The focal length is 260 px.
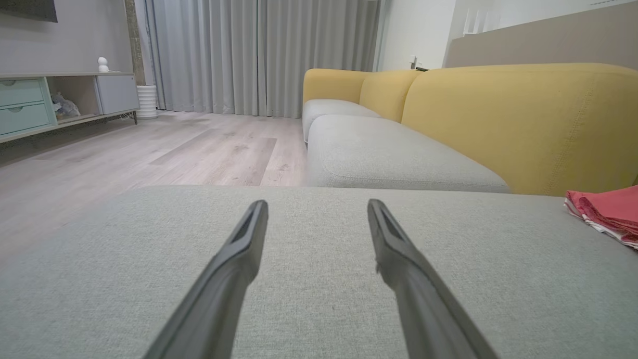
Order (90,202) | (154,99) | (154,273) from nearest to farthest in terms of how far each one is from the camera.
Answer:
(154,273), (90,202), (154,99)

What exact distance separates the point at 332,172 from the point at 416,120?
3.291ft

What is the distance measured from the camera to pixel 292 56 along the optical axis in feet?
11.242

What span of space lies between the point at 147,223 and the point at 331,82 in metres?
2.722

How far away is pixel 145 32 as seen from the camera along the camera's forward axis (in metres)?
3.150

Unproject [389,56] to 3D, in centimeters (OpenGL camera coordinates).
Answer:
(79.1, 138.3, -288.7)

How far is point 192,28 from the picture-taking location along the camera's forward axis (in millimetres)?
3213

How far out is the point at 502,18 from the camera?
5.211ft

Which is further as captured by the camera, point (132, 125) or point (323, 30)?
point (323, 30)

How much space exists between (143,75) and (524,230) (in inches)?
139.06

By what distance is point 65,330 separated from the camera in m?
0.180

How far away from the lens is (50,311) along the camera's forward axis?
7.61 inches

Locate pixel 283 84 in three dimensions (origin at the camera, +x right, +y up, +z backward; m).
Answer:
(-0.493, 1.320, -3.543)

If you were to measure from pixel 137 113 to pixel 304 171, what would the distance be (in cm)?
227.0

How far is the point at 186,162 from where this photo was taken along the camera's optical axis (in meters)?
1.603

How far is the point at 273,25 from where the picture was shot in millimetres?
3279

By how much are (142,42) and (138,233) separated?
12.746ft

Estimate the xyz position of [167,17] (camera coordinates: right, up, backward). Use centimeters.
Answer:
(-190.4, 204.0, -314.2)

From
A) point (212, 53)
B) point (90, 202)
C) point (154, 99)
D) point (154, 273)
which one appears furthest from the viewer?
point (212, 53)

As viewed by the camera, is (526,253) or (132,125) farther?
(132,125)

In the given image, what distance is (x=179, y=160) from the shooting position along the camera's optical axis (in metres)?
1.631

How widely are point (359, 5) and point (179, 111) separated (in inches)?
109.78

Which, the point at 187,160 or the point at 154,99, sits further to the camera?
the point at 154,99
